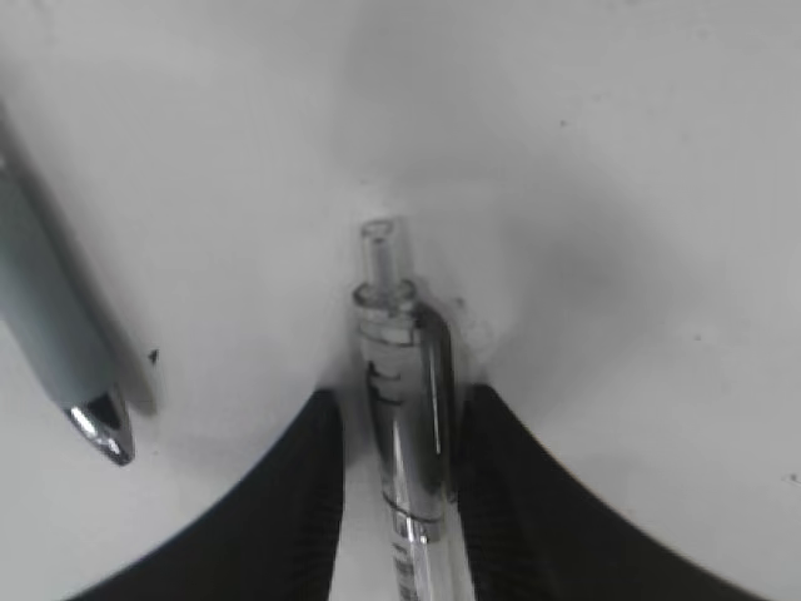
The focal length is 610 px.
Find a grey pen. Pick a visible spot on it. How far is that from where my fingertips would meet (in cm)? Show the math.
Where the fingertips would meet: pixel (397, 405), depth: about 12.1 cm
Grey pen: pixel (404, 349), depth: about 10.6 cm
Forward = object depth - fingertip depth = 10.6 - 12.1 = -1.5 cm
Right of the fingertips: about 0.1 cm
Down from the fingertips: about -1.3 cm
Total distance = sqrt(forward^2 + right^2 + down^2) = sqrt((-1.5)^2 + 0.1^2 + (-1.3)^2) = 2.0 cm
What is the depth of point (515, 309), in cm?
10.9
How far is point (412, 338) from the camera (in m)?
0.104
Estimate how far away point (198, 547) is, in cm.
6.8
